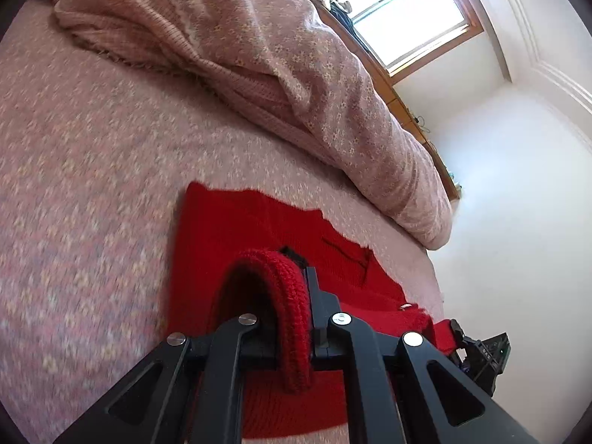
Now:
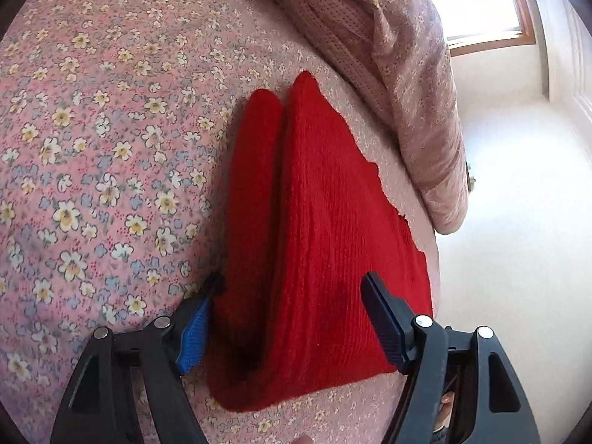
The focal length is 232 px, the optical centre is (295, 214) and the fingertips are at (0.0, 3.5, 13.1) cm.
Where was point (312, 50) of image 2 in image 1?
[244, 126]
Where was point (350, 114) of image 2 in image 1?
[290, 172]
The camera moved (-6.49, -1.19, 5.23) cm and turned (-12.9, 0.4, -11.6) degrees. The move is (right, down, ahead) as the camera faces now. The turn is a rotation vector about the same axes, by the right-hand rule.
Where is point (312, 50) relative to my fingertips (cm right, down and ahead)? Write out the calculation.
In image 1: (244, 126)
Lens distortion: too large to triangulate
Depth: about 23.3 cm
Right of the camera: about 2.1 cm
Down from the camera: about -20.2 cm
From the fingertips = (right, down, depth) - fingertips = (2.1, -20.2, 23.3) - (0.0, 3.5, 13.1) = (2.1, -23.7, 10.2) cm
Between the fingers? no
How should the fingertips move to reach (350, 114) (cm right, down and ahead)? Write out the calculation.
In image 1: (290, 172)
Lens distortion: too large to triangulate
Depth: about 28.3 cm
Right of the camera: about 7.3 cm
Down from the camera: about -13.4 cm
From the fingertips = (right, down, depth) - fingertips = (7.3, -13.4, 28.3) - (0.0, 3.5, 13.1) = (7.3, -16.9, 15.2) cm
Between the fingers? no
